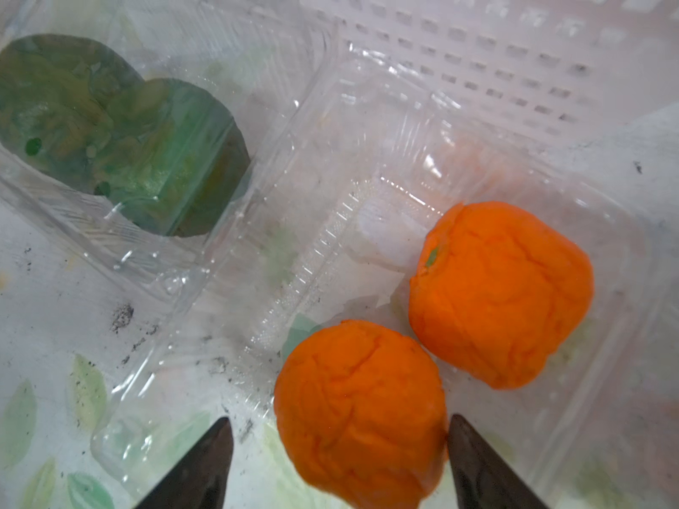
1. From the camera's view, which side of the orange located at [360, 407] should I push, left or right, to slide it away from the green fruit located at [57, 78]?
left
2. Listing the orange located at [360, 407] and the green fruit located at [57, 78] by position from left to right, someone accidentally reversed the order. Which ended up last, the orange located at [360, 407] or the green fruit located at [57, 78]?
the green fruit
